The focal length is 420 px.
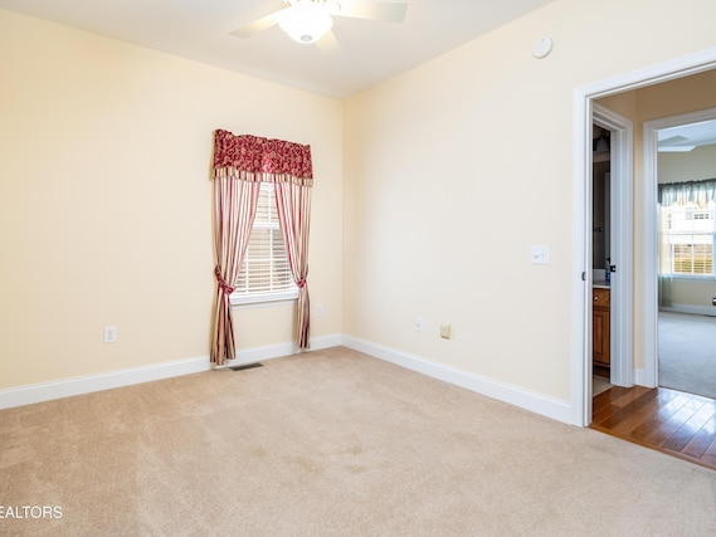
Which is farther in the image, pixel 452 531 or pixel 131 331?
pixel 131 331

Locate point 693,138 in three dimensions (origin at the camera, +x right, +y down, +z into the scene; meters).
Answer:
(5.14, -1.99, 6.56)

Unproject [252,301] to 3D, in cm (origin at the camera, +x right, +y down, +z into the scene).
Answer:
(-102, 32, 406)

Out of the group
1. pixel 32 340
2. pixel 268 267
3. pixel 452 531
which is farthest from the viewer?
pixel 268 267

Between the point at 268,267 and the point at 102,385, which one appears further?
the point at 268,267

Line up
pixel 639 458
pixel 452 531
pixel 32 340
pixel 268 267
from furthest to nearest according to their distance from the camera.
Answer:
pixel 268 267
pixel 32 340
pixel 639 458
pixel 452 531

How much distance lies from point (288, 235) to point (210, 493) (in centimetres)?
269

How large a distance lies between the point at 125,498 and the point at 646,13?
3637 mm

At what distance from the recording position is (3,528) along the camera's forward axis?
1654mm

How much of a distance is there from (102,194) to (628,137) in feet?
13.6

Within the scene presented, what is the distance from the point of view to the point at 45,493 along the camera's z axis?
1.89 m

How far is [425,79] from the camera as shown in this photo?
12.1ft

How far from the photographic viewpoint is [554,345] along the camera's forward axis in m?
2.83

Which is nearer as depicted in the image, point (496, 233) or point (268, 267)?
point (496, 233)

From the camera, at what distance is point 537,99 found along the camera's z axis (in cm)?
288

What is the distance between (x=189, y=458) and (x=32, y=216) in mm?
2112

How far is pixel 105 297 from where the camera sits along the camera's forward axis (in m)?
3.28

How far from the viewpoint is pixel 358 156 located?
4.51m

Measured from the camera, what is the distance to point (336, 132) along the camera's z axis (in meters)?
4.67

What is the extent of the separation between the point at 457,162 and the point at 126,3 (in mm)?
2578

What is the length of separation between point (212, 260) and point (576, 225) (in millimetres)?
2938

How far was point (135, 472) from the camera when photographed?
209 cm

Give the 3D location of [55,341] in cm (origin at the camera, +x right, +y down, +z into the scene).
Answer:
(-224, 54, 309)
